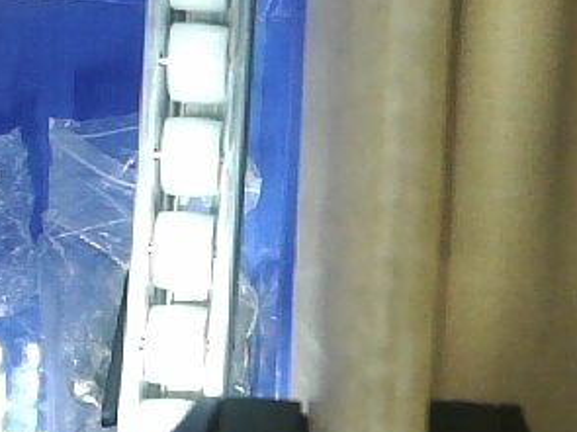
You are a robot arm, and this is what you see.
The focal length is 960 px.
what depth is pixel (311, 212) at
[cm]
roughly 9.7cm
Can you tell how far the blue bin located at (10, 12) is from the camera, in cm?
roughly 81.6cm
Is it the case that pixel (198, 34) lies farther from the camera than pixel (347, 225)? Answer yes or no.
yes
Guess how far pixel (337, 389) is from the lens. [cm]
roughly 9.1cm
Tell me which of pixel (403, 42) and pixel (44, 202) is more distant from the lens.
pixel (44, 202)
